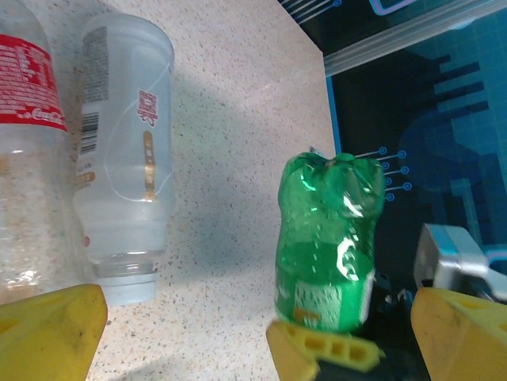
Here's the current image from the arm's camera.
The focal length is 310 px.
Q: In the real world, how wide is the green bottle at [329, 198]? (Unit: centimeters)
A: I'd estimate 5.5cm.
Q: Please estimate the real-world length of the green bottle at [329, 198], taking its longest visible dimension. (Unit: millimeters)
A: 101mm.
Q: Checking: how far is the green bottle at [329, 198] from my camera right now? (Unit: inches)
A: 6.7in or so.
